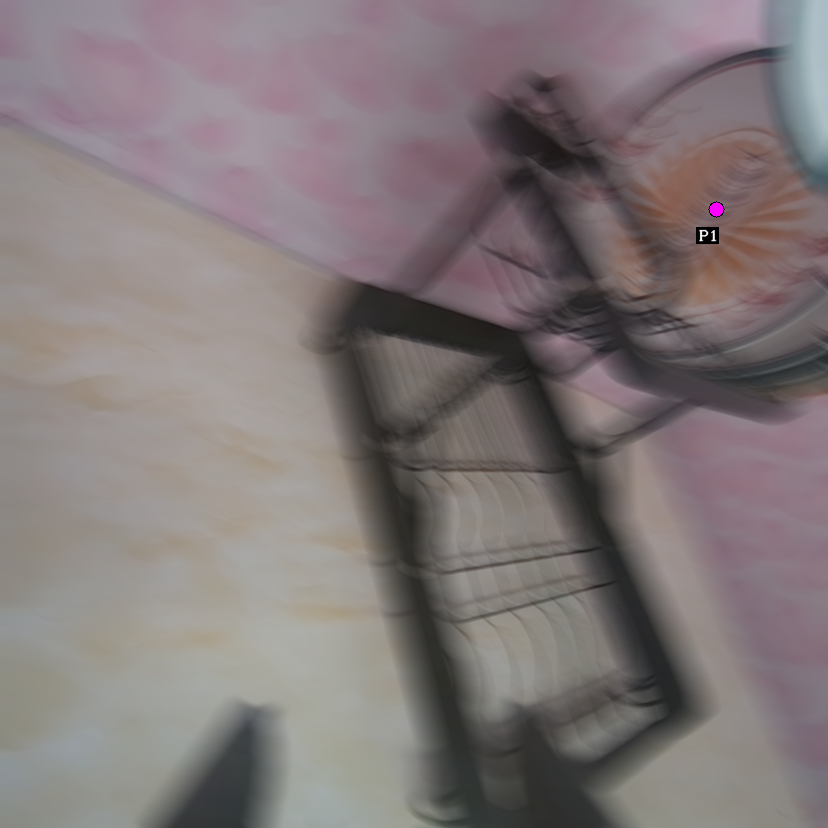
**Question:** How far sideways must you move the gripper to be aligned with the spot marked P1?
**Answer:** 214 millimetres to the right

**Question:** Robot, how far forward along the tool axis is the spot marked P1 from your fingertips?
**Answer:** approx. 279 millimetres

